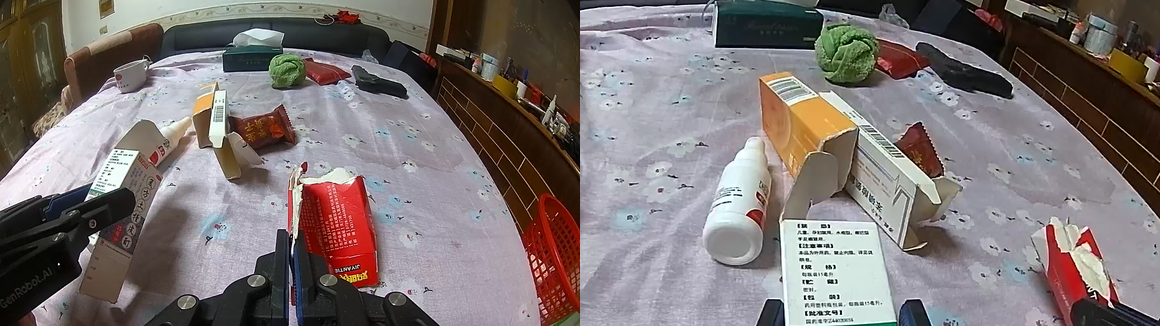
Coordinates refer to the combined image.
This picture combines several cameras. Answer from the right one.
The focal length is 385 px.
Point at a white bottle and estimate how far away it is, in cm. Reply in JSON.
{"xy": [741, 202], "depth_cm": 18.4}
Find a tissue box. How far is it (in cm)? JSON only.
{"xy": [765, 25], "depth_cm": 45.3}
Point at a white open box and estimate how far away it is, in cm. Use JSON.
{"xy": [896, 182], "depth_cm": 20.3}
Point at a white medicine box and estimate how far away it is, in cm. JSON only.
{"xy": [840, 295], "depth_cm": 11.6}
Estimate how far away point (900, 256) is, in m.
0.220
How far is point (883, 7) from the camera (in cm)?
136.5
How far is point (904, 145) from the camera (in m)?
0.265
